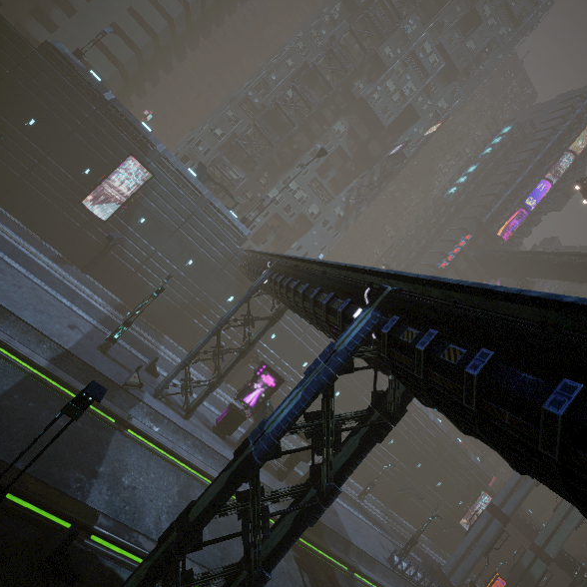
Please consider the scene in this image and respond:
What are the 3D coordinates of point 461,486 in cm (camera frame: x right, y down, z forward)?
(2579, 2955, 4980)

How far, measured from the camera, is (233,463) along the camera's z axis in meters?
9.00

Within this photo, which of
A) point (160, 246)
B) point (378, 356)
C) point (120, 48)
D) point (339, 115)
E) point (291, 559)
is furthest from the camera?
point (339, 115)

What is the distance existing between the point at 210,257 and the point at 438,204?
5174 cm

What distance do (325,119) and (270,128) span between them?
33.8 feet

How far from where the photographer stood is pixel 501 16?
182 feet

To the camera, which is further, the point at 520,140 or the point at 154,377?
the point at 520,140

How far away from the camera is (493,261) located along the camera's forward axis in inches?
2151

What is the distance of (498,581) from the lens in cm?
5493

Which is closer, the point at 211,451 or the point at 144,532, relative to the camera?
the point at 144,532

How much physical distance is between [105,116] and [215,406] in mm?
28133

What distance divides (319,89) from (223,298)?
35092mm

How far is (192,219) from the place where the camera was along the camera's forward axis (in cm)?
3221

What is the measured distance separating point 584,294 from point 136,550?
85.4 meters

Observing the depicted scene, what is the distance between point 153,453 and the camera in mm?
18051

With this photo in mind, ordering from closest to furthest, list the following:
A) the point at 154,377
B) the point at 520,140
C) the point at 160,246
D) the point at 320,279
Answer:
the point at 320,279, the point at 154,377, the point at 160,246, the point at 520,140

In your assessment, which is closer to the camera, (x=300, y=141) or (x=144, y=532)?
(x=144, y=532)

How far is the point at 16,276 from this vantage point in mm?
20113

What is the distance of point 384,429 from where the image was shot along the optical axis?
9508 millimetres

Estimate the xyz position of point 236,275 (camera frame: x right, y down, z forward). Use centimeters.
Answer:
(-620, -204, 3443)

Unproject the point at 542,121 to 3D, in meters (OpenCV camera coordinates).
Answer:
(49.98, -34.64, 63.25)

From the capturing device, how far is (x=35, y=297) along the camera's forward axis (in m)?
19.7

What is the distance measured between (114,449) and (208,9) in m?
57.6
